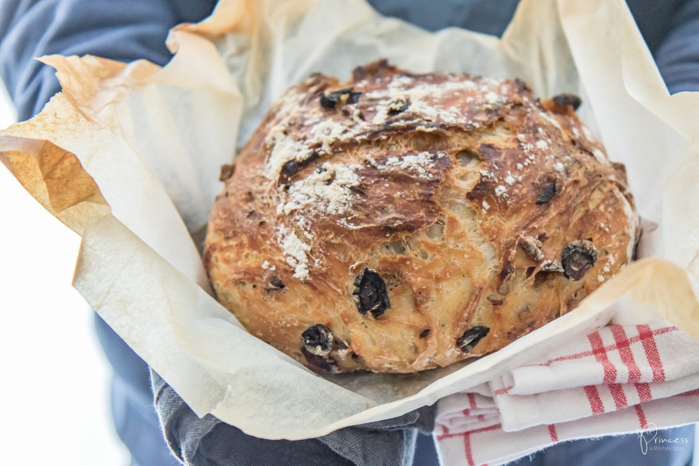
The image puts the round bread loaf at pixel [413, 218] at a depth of 484 millimeters.
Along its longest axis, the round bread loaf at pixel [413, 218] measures 220 millimeters.
